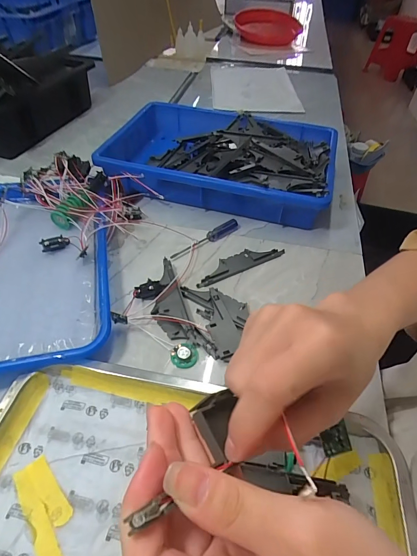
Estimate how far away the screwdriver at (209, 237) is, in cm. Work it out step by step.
Edges: (171, 259), (237, 222)
Real size across the view ≈ 11.0 cm
Size in pixels = √((237 − 171)² + (259 − 222)²) = 76 px
Focal length ≈ 330 px
Depth = focal length × real size ÷ size in pixels = 330 × 11.0 ÷ 76 = 47.8 cm
